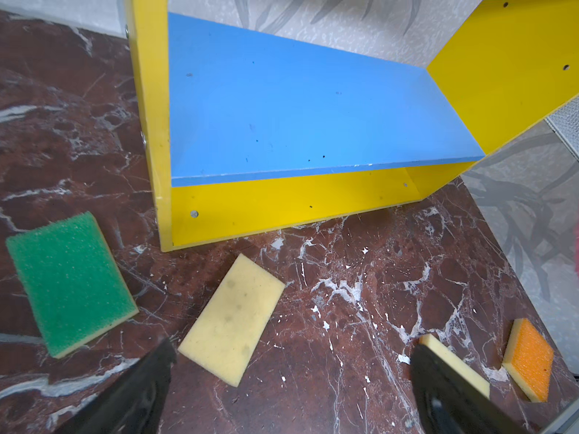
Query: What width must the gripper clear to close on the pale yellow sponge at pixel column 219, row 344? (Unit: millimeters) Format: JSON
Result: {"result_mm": 68}
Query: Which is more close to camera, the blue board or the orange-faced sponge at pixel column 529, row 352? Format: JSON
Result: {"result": "blue board"}
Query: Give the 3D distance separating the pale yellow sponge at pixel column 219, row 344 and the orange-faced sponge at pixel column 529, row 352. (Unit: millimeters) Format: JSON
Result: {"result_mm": 536}
